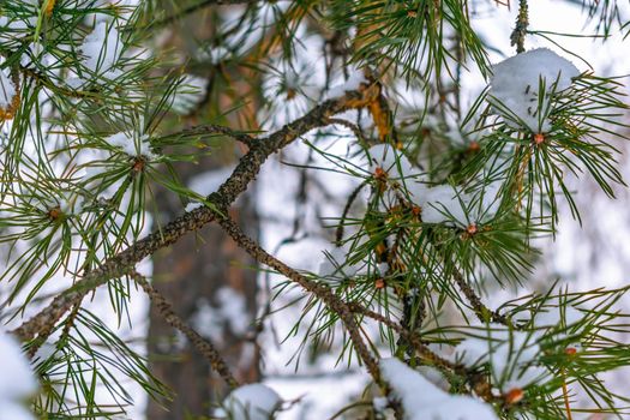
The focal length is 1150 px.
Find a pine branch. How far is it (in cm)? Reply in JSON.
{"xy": [192, 217], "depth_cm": 78.4}
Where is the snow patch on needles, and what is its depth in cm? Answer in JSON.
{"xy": [456, 203], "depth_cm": 85.0}
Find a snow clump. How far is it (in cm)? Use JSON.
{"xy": [528, 85], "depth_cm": 79.7}
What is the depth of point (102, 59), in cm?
81.7
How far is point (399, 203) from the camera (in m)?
0.866
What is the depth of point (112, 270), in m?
0.728
